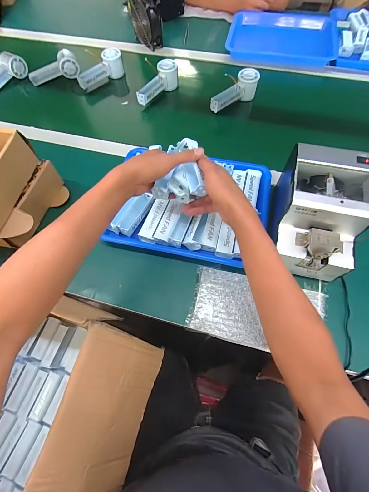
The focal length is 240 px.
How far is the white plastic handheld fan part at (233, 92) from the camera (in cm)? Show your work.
Edge pixels: (213, 113), (258, 71)
Actual size ~ 16.6 cm
Size in pixels = sqrt((258 - 213)**2 + (113 - 71)**2) = 62 px
Distance from the camera = focal length * actual size / size in pixels = 240 * 16.6 / 62 = 64.3 cm
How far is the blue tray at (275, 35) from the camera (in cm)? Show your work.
Edge pixels: (227, 35), (338, 42)
Actual size ~ 36.7 cm
Size in pixels = sqrt((338 - 227)**2 + (42 - 35)**2) = 111 px
Distance from the camera = focal length * actual size / size in pixels = 240 * 36.7 / 111 = 79.4 cm
